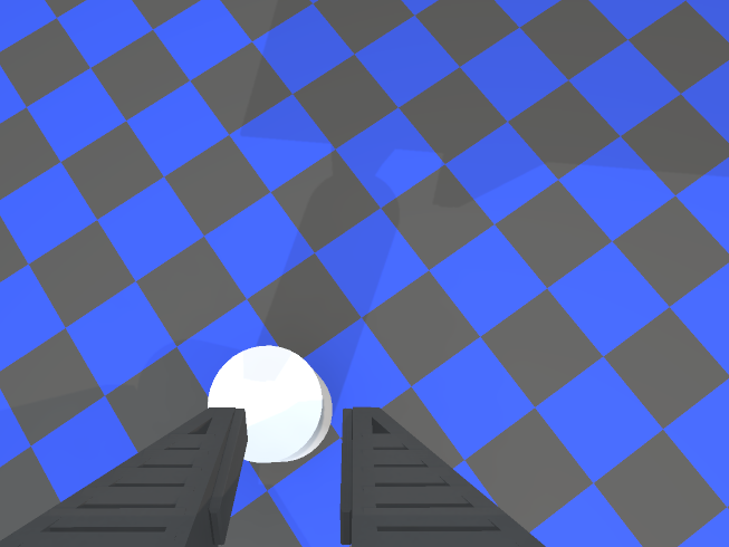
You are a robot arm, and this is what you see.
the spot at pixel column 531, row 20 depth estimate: 0.156 m.
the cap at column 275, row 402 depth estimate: 0.114 m.
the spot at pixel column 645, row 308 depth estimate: 0.136 m.
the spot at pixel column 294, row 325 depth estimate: 0.138 m.
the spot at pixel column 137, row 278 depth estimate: 0.143 m.
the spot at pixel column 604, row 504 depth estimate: 0.126 m.
